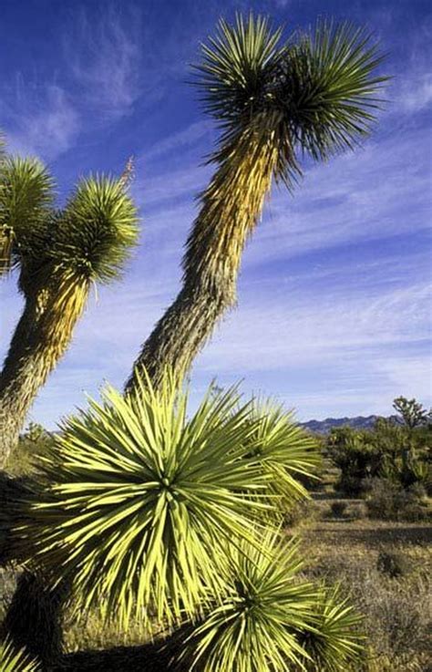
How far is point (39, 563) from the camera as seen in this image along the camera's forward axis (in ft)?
10.8

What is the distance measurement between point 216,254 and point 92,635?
440cm

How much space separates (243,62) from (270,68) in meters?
0.27

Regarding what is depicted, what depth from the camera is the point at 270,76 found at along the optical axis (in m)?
5.63

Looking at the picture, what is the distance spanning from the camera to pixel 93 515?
3023 millimetres

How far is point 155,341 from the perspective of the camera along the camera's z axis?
14.1 feet

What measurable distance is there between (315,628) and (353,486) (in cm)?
1560

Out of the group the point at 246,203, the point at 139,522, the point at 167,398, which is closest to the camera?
the point at 139,522

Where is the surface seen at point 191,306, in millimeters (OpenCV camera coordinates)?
(-184, -223, 4312)

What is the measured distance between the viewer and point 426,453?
76.7ft

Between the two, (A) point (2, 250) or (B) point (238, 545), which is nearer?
(B) point (238, 545)

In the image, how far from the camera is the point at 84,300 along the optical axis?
7.32 m

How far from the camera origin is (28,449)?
1515 cm

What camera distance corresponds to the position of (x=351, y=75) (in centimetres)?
542

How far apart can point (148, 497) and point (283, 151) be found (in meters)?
3.72

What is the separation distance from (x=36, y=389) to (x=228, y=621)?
12.7 ft

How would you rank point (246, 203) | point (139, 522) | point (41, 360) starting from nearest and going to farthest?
point (139, 522) → point (246, 203) → point (41, 360)

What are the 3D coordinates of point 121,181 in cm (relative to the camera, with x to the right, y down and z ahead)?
(-137, -223, 818)

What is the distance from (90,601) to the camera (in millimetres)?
2912

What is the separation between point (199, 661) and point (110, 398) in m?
2.10

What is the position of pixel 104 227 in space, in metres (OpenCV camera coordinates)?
(-1.49, -1.45, 7.53)

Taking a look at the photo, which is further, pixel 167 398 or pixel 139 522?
pixel 167 398
